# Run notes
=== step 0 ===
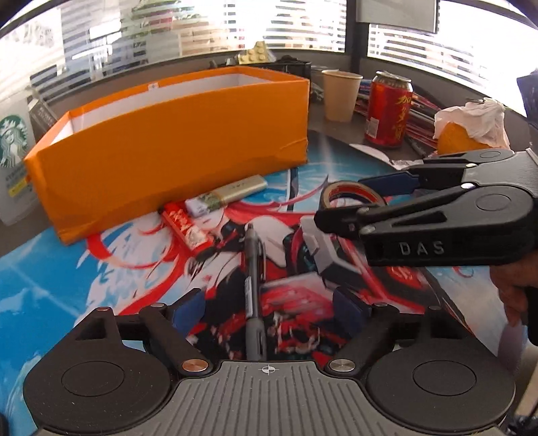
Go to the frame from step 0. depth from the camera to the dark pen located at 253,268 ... 167 mm
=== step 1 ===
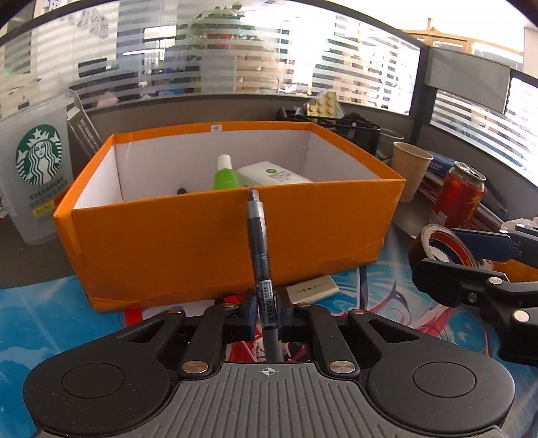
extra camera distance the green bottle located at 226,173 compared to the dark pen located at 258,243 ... 138 mm
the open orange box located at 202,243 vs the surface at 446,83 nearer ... the open orange box located at 202,243
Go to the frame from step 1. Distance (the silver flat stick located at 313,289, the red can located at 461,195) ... 242 mm
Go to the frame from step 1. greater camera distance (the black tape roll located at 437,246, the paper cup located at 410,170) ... the paper cup
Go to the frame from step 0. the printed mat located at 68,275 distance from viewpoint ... 169 mm
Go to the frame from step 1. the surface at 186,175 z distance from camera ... 329 mm
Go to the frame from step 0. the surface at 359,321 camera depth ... 101 mm
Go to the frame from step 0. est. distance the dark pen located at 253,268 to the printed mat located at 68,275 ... 171 mm
